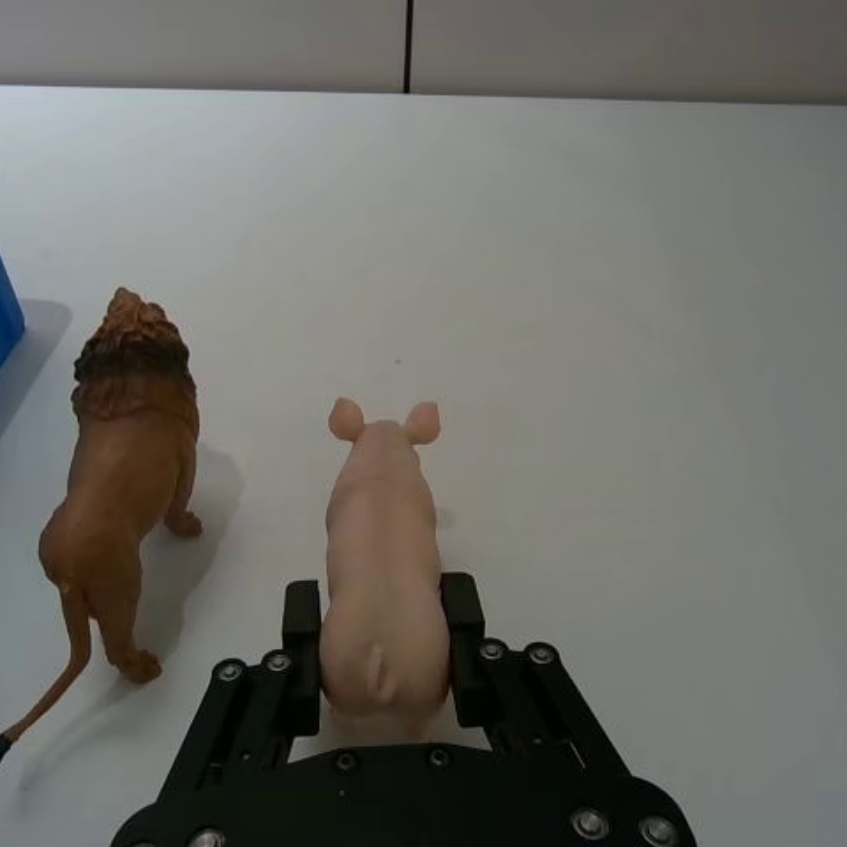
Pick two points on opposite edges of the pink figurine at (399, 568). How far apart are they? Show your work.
Physical size ~ 2.7 cm
Edge pixels: (327, 568), (440, 568)
Size in pixels = 440 - 327 = 113 px
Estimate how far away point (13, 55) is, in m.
0.487
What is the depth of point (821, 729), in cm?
17.8
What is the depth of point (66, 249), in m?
0.343
